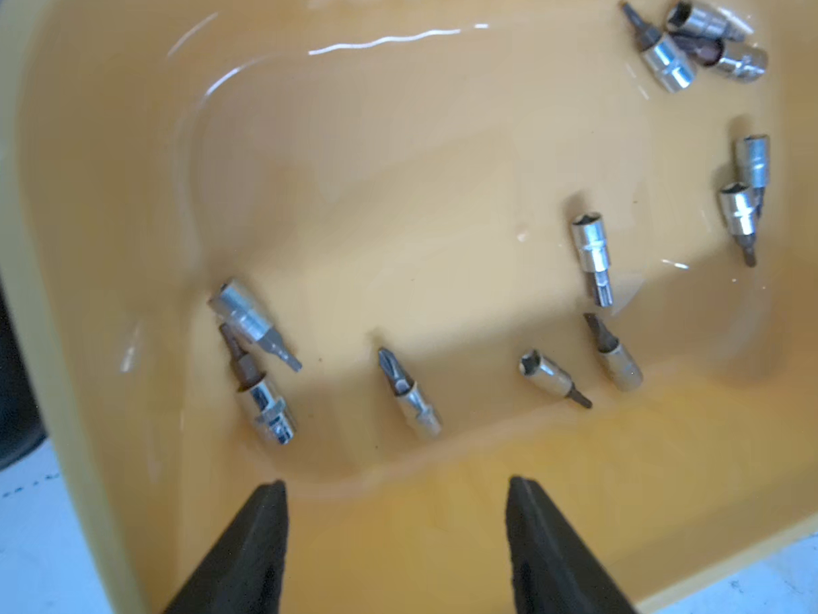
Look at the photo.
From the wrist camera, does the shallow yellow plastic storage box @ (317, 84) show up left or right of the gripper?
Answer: left
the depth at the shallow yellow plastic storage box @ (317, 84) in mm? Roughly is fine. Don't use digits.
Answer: one hundred thirty millimetres
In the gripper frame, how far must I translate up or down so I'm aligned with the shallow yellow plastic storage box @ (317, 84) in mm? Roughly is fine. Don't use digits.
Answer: up seventy millimetres
